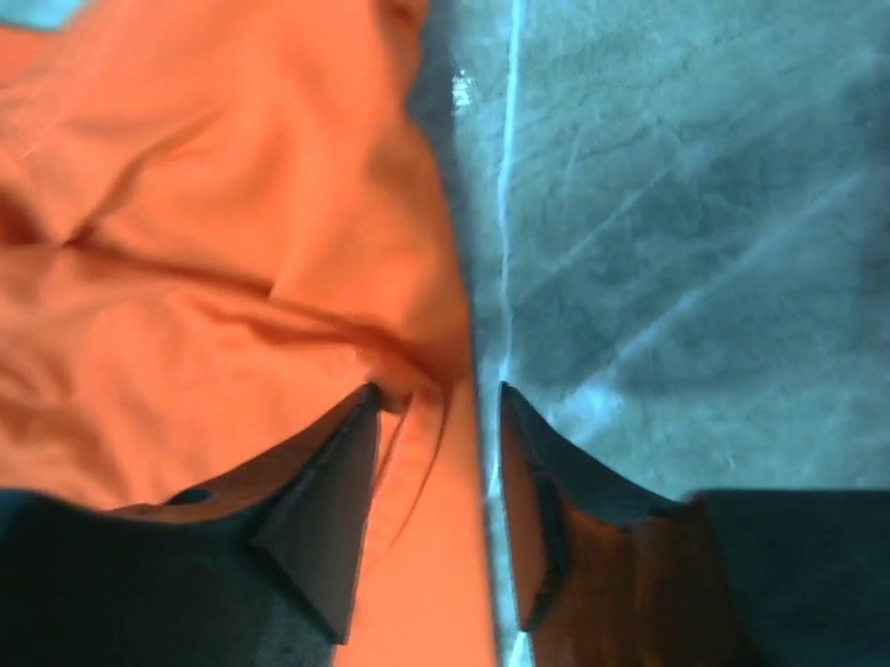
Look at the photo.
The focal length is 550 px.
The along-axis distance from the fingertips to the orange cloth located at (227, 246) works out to 0.03 m.
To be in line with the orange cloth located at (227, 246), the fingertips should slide 0.06 m to the left.
